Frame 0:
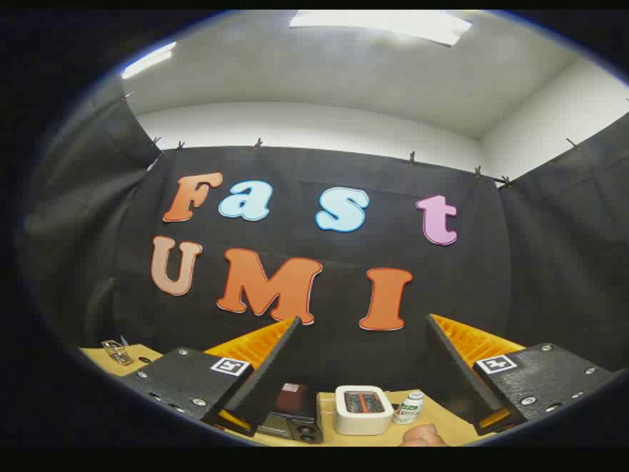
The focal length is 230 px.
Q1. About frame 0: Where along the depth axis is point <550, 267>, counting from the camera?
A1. 535 mm.

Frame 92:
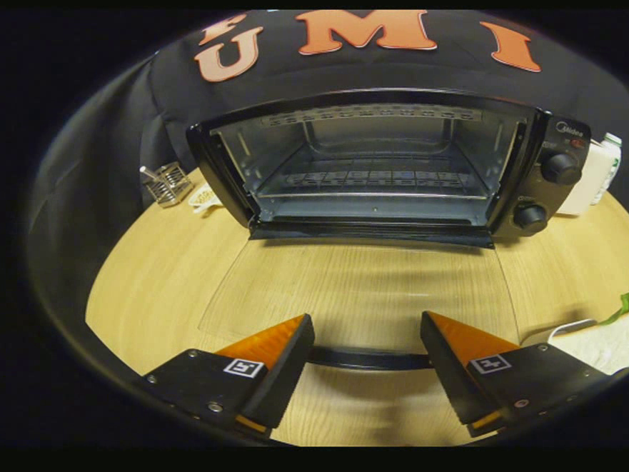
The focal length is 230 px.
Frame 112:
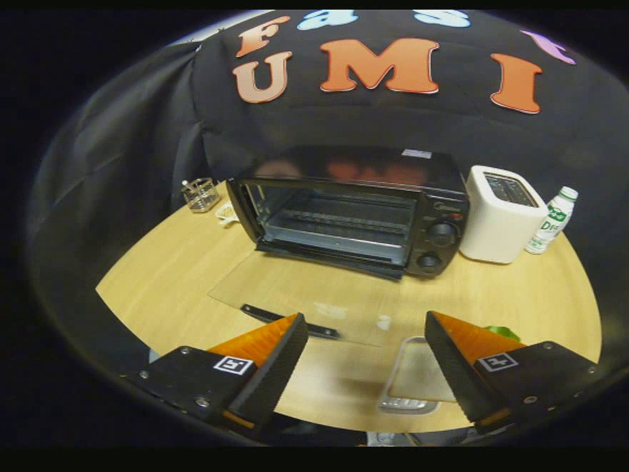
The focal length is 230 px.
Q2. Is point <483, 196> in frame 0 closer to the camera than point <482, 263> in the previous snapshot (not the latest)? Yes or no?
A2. No.

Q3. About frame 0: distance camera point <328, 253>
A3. 803 mm.

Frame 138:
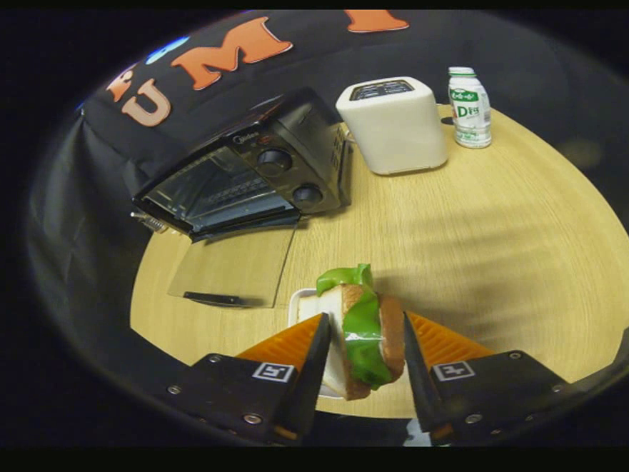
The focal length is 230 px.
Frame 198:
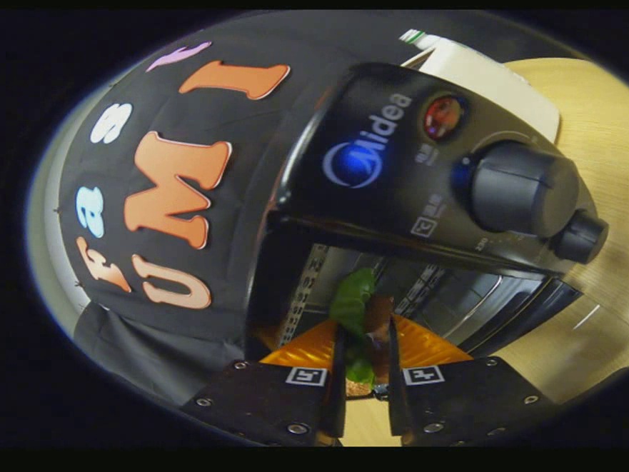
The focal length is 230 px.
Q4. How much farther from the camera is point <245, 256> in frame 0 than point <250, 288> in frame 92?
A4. 528 mm.

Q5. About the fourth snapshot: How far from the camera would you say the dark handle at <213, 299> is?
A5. 321 mm.

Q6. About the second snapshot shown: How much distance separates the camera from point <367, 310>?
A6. 223 mm.

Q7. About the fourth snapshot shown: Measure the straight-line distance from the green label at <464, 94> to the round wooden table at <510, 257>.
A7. 254 mm.

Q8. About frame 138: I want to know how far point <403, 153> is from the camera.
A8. 273 mm.

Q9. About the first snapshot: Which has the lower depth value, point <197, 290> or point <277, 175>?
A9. Point <197, 290>.

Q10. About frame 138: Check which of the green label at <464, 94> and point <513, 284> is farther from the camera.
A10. The green label at <464, 94>.

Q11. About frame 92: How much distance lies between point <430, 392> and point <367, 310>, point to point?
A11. 115 mm.

